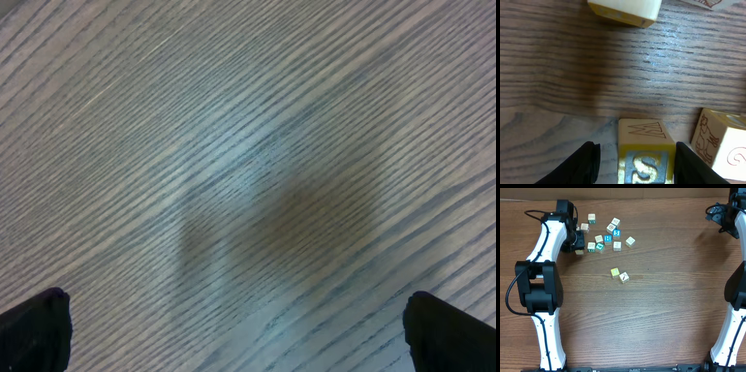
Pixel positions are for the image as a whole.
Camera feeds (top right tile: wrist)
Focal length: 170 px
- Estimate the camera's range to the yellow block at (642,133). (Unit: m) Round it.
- approx. 0.09 meters
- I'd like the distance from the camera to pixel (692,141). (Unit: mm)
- approx. 116 millimeters
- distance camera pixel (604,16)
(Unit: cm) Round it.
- approx. 9 centimeters
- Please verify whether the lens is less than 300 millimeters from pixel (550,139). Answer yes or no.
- yes
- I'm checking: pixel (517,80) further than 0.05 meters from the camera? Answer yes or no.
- yes
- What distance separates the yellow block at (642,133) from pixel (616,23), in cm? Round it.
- approx. 7 centimeters
